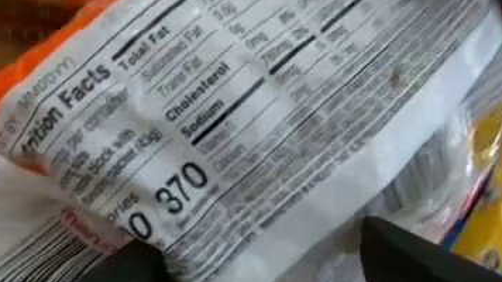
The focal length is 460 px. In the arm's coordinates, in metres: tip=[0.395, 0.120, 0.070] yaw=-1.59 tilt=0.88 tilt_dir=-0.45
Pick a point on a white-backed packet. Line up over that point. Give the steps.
White-backed packet: at (247, 116)
Spot straight below the gripper: (260, 247)
Error right in the picture ~ -0.015 m
Error up in the picture ~ 0.022 m
Picture right, in the arm's axes = (cos(yaw), sin(yaw)) = (cos(-1.59), sin(-1.59)) = (-0.019, -1.000)
Picture up, in the arm's axes = (-sin(yaw), cos(yaw)) = (1.000, -0.019)
Move = error right * picture right + error up * picture up = -0.015 * (-0.019, -1.000) + 0.022 * (1.000, -0.019) = (0.022, 0.015) m
Target = tip + move = (0.395, 0.120) + (0.022, 0.015) = (0.417, 0.135) m
Length of the move = sqrt(0.022**2 + 0.015**2) = 0.027 m
Lined up before moving (within 0.02 m)? 0.027 >= 0.02, so no
